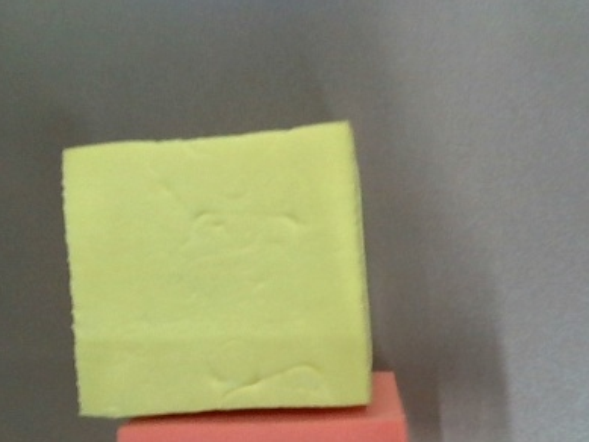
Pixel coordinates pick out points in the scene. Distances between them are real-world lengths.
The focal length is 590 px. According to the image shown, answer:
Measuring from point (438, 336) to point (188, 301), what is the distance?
83mm

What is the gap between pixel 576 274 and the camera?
0.546 feet

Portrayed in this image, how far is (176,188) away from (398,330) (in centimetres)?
8.4

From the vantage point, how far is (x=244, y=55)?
191mm

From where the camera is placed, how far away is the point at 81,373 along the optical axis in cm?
12.6

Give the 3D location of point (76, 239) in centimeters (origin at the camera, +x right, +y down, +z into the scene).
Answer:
(-4.7, 0.4, 12.9)

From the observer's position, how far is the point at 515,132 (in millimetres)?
173

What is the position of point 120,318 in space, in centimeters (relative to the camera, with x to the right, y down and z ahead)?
(-3.7, 2.1, 12.6)

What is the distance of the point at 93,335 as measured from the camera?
126mm

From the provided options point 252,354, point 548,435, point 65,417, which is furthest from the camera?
point 65,417

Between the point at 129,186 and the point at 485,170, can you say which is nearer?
the point at 129,186

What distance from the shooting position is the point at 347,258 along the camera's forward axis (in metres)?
0.12

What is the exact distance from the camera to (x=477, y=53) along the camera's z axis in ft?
0.58

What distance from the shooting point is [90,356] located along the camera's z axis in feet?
0.41

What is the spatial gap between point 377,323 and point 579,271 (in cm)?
6.1

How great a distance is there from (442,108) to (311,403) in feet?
0.33
